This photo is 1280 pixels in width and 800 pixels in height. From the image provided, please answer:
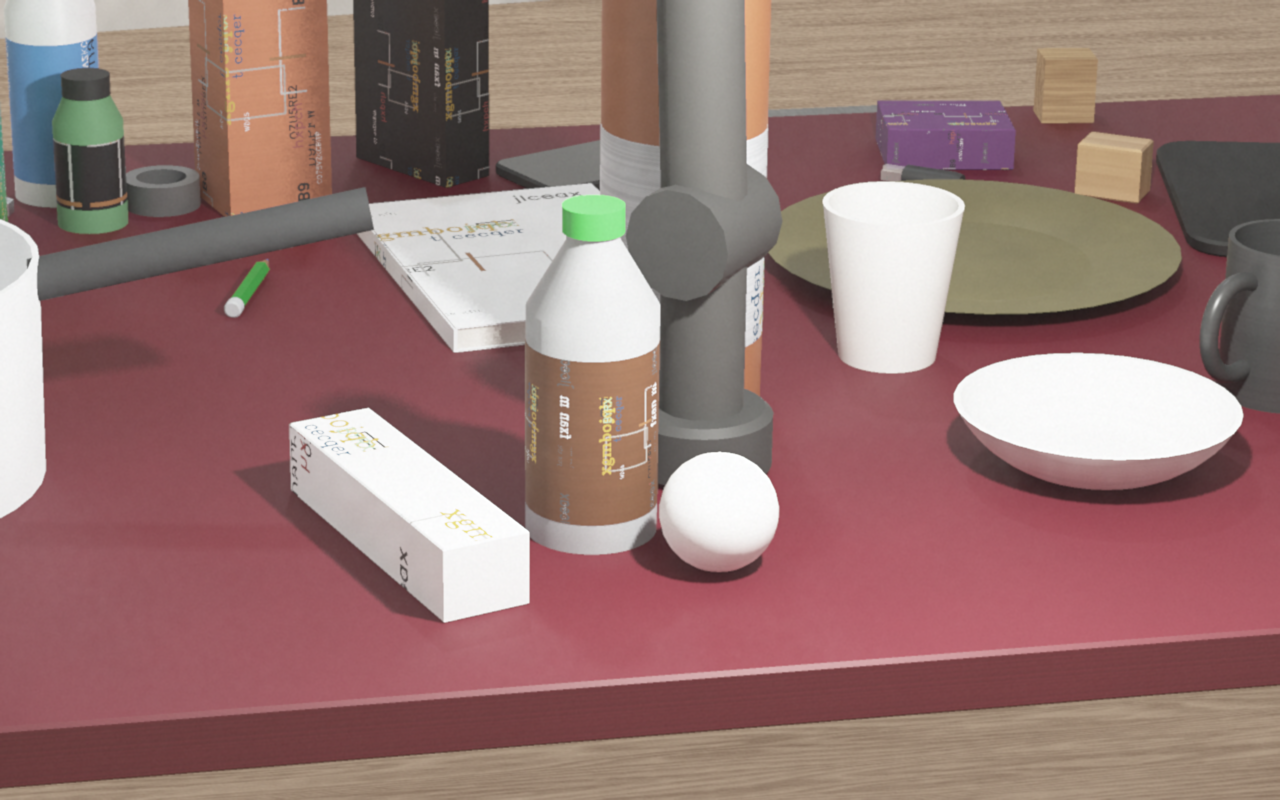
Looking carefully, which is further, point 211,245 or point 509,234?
point 509,234

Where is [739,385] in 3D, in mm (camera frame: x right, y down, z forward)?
(50, -7, 1596)

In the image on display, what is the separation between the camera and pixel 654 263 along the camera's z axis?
1.560 metres

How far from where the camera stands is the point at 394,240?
1910mm

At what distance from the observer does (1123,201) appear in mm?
2048

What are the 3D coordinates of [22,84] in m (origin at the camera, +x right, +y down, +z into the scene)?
(-0.389, -0.199, 1.983)

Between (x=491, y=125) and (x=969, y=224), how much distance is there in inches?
111.65

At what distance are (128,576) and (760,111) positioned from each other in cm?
41.0

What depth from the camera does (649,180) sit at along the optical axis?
162.9cm

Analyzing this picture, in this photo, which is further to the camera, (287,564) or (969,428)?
(969,428)

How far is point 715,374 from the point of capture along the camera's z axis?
1583 millimetres

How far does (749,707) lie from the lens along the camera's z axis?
1.414 m

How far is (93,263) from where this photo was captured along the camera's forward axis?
1.563 metres

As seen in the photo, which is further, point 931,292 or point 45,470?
point 931,292

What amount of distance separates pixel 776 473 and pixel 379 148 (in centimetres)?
57.2

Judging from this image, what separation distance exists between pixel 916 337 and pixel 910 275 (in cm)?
4.0

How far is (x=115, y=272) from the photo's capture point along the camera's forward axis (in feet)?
5.135

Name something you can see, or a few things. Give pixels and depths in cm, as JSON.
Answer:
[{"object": "pencil", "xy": [246, 289], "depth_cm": 184.2}, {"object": "mug", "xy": [1247, 318], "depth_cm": 169.6}]
